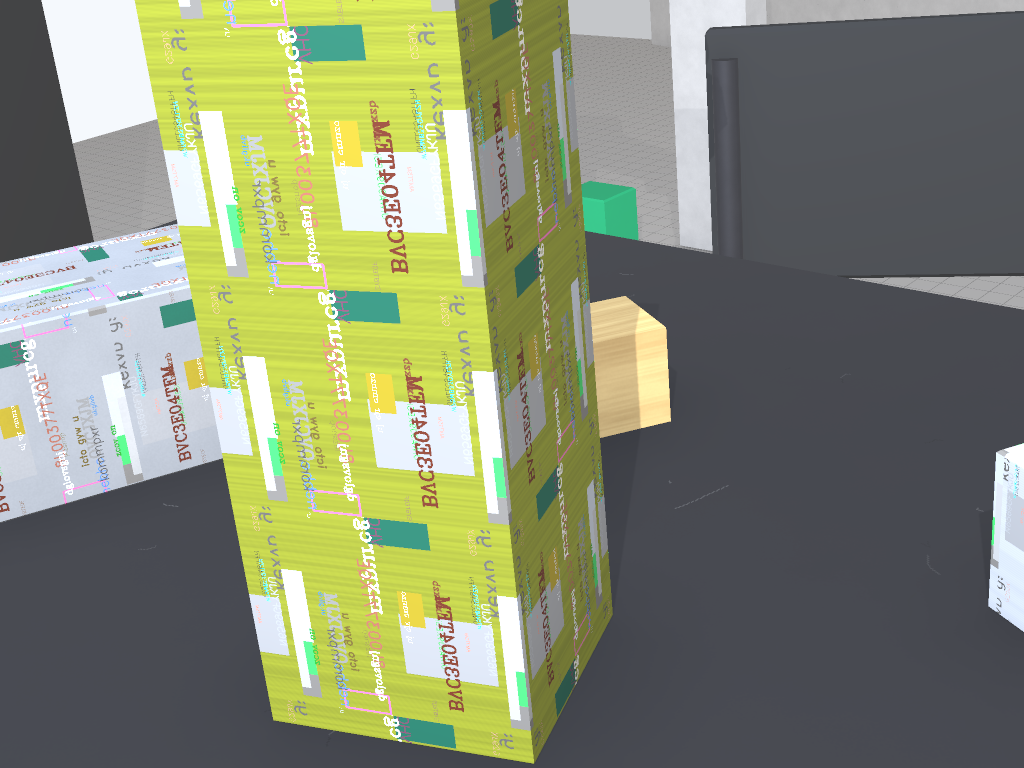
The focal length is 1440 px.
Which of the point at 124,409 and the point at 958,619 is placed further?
the point at 124,409

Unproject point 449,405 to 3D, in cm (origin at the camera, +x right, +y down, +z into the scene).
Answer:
(-1.4, 0.5, 32.1)

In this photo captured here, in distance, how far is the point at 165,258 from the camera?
0.534 m

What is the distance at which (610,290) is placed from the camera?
0.656 m

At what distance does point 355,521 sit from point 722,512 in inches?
6.25

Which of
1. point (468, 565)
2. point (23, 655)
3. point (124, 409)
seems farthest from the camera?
point (124, 409)

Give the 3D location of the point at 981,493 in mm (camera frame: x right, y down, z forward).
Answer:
(150, 35, 458)

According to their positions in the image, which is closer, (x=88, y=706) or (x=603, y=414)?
(x=88, y=706)

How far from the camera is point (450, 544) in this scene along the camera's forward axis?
337 mm

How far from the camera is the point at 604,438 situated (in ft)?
1.702

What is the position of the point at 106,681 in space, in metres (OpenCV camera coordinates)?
(-0.115, 0.084, 0.407)

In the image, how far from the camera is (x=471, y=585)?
339 mm

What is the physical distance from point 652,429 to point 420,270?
228mm

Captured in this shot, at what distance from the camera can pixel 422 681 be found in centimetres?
35.7

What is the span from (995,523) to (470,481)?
15.3 cm

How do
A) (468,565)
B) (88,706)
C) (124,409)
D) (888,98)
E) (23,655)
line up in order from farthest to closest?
(888,98) > (124,409) > (23,655) > (88,706) > (468,565)

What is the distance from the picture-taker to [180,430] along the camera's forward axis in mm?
519

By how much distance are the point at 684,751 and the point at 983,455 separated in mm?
183

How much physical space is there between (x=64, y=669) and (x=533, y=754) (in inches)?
5.78

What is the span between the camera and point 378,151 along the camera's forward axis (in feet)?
0.986

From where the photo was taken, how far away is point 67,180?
9.013 ft

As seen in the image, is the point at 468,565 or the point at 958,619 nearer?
the point at 468,565
